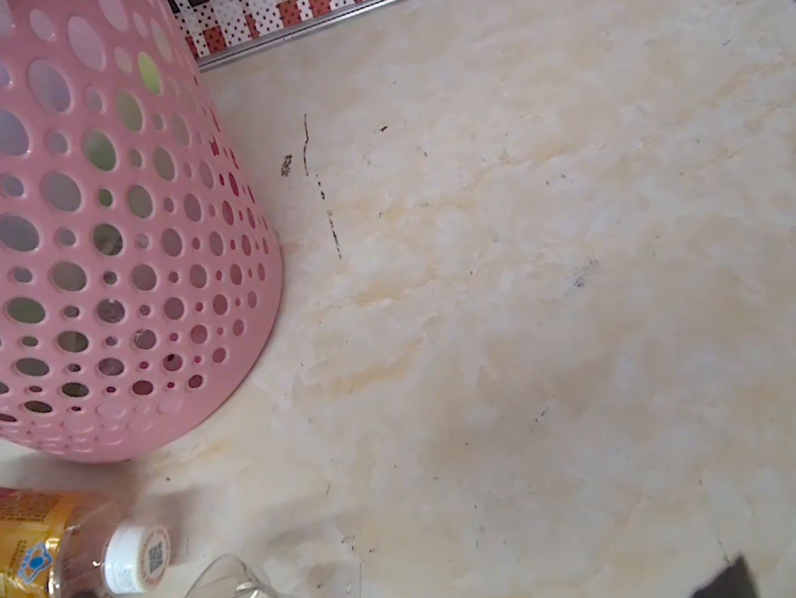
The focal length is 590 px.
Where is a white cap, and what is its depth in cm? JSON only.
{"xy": [137, 553], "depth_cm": 28.8}
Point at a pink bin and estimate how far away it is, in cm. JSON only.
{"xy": [38, 239], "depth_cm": 21.9}
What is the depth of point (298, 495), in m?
0.32
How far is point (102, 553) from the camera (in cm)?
29.5
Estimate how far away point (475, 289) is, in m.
0.36
